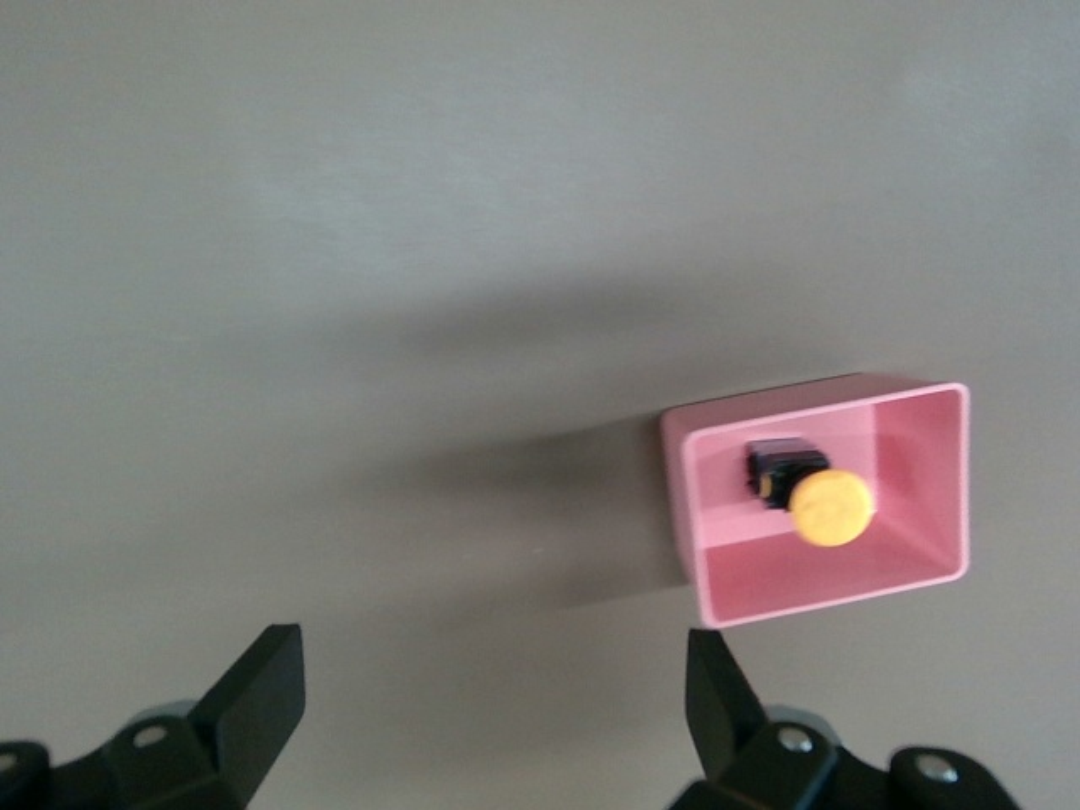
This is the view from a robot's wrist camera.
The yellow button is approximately forty millimetres in width.
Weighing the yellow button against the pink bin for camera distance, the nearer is the yellow button.
